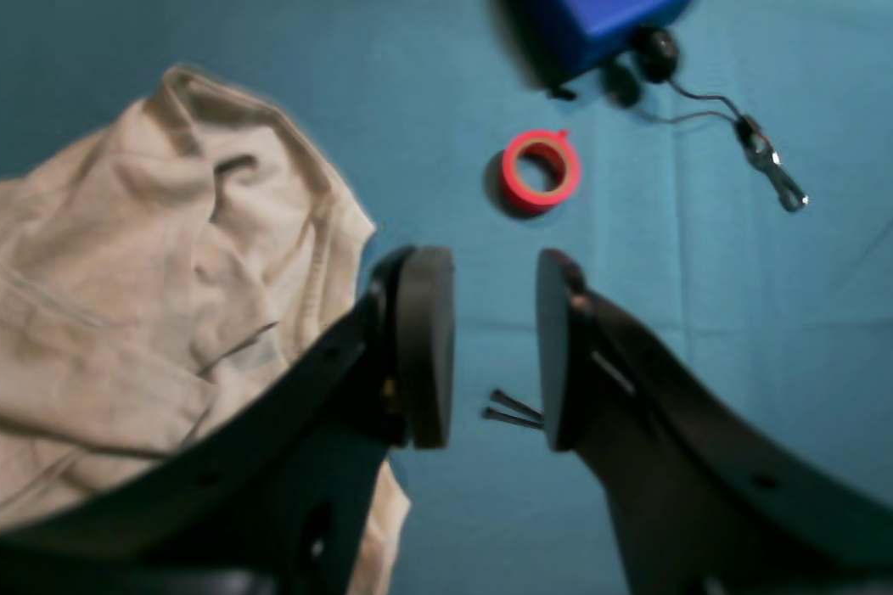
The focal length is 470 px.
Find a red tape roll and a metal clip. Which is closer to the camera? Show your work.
Red tape roll: at (544, 143), depth ≈ 25.6 cm
Metal clip: at (763, 155), depth ≈ 31.5 cm
Compare the depths: 25.6 < 31.5
Closer to the camera: red tape roll
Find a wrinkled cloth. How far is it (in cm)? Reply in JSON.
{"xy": [152, 264], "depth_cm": 20.2}
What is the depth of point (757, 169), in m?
0.312
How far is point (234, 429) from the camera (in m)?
0.064
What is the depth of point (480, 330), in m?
0.247
